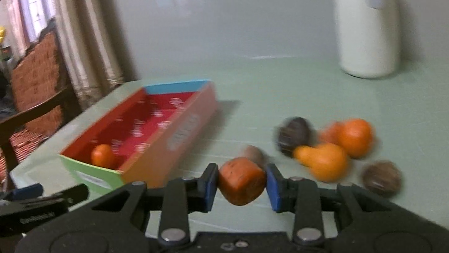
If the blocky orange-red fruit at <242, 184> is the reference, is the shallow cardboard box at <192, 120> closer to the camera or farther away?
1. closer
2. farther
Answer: 2. farther
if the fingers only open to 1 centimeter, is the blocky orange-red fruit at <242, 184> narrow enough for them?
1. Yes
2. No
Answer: 2. No
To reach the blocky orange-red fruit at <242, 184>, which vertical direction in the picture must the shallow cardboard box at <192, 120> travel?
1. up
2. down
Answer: 2. down
